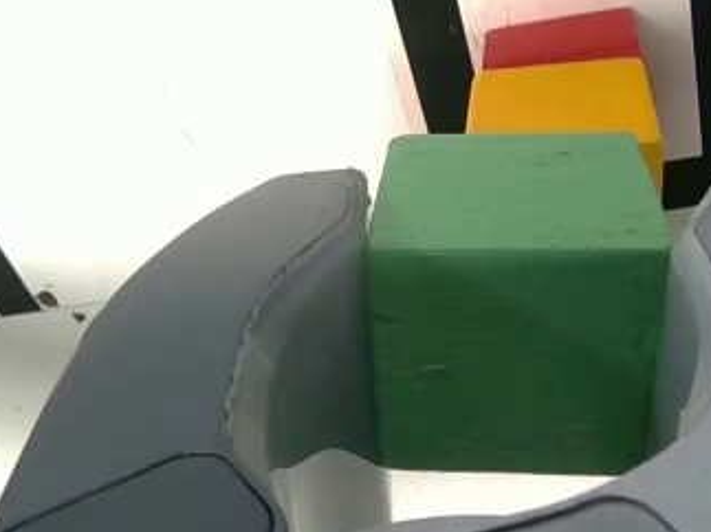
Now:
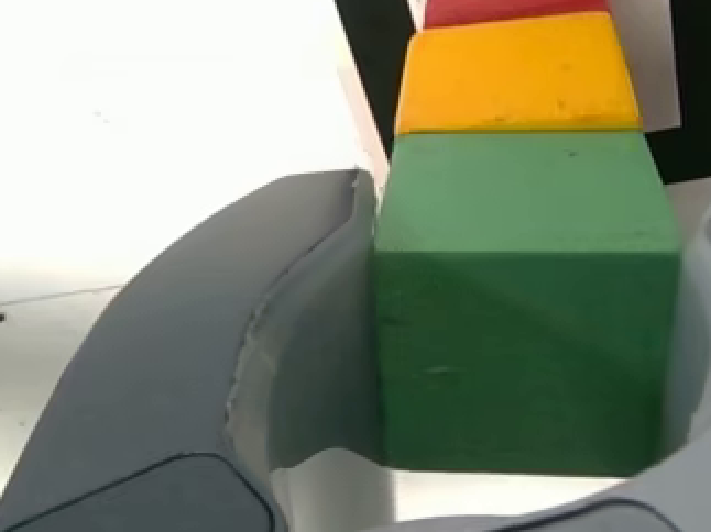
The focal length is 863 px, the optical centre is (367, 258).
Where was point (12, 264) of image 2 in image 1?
[96, 269]
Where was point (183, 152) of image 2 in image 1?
[260, 171]
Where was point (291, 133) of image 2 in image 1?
[358, 155]
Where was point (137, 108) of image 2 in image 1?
[222, 131]
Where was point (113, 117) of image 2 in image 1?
[200, 138]
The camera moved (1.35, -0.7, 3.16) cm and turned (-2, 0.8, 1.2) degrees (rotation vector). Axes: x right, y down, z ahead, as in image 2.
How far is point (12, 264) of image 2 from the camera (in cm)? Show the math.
Same point in image 1: (96, 269)
Lens distortion: small
With the camera's turn undone = (96, 269) rotated by (2, -0.8, -1.2) degrees = (83, 245)
Parallax in x = 83 - 12 = 71 px
Pixels from centre = 83 - 367 = -284 px
Depth = (focal length · move right - pixels from centre · move ahead) / parallax = (863 · 1.35 - (-284) · 3.16) / 71 = (1165.05 - (-897.44)) / 71 = 2062.49 / 71 = 29.0 cm
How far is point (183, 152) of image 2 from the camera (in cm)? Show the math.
Same point in image 1: (260, 171)
Lens distortion: small
With the camera's turn undone = (260, 171) rotated by (2, -0.8, -1.2) degrees = (245, 143)
Parallax in x = 245 - 183 = 62 px
Pixels from centre = 245 - 367 = -122 px
Depth = (focal length · move right - pixels from centre · move ahead) / parallax = (863 · 1.35 - (-122) · 3.16) / 62 = (1165.05 - (-385.52)) / 62 = 1550.57 / 62 = 25.0 cm
